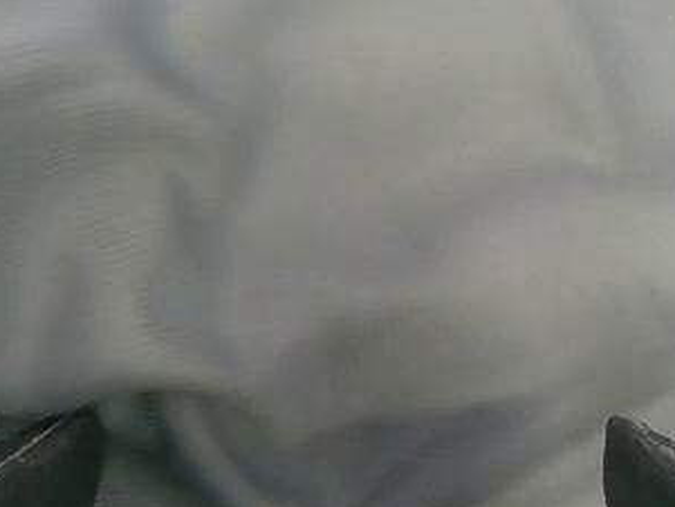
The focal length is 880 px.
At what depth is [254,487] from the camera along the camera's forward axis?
0.161 m

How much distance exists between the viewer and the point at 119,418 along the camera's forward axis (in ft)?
0.499

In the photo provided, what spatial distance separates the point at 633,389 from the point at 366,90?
89 millimetres

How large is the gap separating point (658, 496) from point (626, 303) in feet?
0.237

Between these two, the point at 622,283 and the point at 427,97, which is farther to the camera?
the point at 622,283

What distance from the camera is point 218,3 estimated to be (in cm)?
14.9

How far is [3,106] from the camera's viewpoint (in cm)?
13.6

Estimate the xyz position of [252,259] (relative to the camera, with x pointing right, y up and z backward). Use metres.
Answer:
(-0.015, -0.001, -0.157)

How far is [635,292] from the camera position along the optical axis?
0.599 feet

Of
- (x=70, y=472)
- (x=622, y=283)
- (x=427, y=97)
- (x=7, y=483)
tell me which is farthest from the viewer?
(x=622, y=283)

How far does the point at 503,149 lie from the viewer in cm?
16.7

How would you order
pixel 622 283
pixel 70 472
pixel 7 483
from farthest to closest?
pixel 622 283 → pixel 70 472 → pixel 7 483

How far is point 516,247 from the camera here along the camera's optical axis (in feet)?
0.562

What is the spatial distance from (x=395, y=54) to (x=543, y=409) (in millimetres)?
78

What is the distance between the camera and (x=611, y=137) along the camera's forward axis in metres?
0.176

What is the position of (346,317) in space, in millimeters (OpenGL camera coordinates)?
(2, -12, -164)

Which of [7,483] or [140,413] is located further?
[140,413]

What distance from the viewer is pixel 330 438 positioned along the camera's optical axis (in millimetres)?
167

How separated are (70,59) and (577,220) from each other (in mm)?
100

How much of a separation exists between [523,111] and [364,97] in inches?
1.27

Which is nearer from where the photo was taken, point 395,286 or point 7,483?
point 7,483

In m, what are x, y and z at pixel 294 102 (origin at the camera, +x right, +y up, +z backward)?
(-0.007, 0.026, -0.156)

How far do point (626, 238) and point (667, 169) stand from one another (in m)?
0.017
